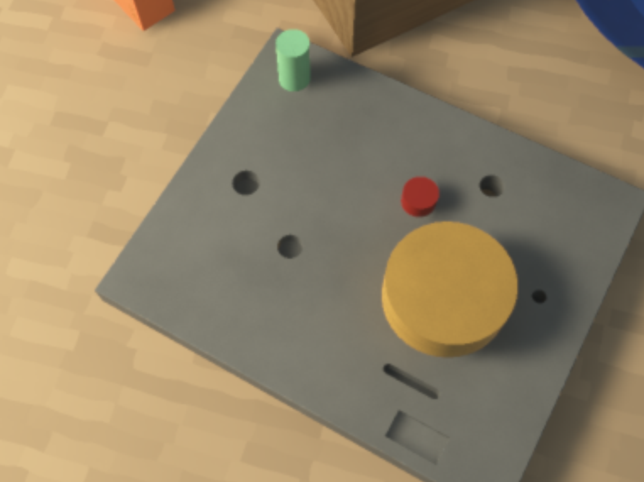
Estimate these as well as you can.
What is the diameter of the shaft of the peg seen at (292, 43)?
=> 1.5 centimeters
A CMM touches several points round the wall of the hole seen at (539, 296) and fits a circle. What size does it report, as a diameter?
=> 0.6 centimeters
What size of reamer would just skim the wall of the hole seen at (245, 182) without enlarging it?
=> 1.3 centimeters
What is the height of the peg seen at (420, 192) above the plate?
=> 0.9 centimeters
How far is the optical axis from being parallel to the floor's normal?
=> 23 deg
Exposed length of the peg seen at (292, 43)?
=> 2.7 centimeters
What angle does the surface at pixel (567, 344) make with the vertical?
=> 90 deg
